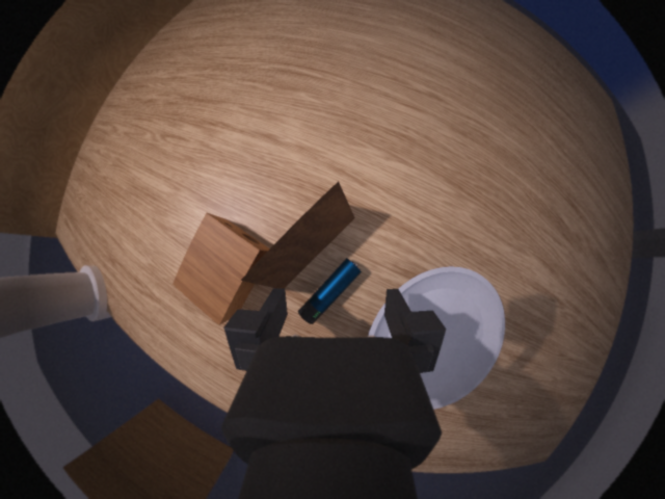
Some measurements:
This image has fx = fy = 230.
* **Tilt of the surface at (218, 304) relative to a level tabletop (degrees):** 0
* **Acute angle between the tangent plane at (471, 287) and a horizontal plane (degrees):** 34
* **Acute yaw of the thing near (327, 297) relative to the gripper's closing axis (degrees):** 48
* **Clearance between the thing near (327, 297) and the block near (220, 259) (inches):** 1.9
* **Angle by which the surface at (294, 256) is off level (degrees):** 72
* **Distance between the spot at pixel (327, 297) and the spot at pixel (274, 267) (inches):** 2.0
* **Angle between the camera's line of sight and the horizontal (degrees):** 87
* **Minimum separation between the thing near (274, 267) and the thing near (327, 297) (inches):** 0.8
